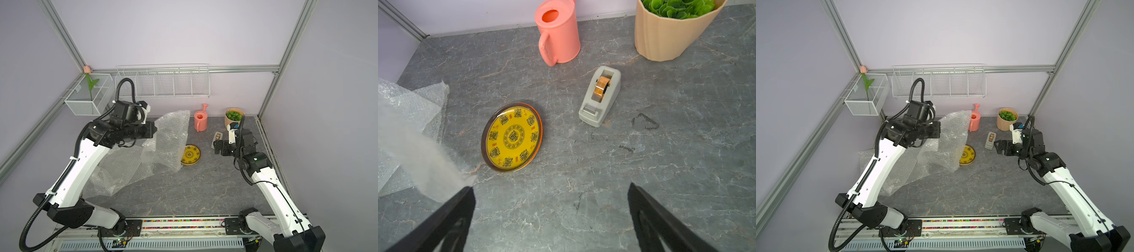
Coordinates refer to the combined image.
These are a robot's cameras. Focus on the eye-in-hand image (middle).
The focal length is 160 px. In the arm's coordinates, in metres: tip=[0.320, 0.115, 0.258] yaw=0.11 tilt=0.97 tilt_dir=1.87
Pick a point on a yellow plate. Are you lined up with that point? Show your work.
Yellow plate: at (511, 137)
Spot straight below the gripper: (583, 197)
Error right in the image ≈ -0.153 m
Error up in the image ≈ 0.116 m
Image right, in the arm's axes = (cos(yaw), sin(yaw)) = (cos(0.11), sin(0.11)) = (0.994, 0.110)
Image up, in the arm's axes = (-sin(yaw), cos(yaw)) = (-0.110, 0.994)
Move = error right × image right + error up × image up = -0.153 × (0.994, 0.110) + 0.116 × (-0.110, 0.994) = (-0.165, 0.098) m
Goal = tip + move = (0.320, 0.115) + (-0.165, 0.098) = (0.155, 0.213) m
Distance to move = √((-0.165)² + 0.098²) = 0.192 m
Lined up (within 0.02 m)? 0.192 ≥ 0.02, so no
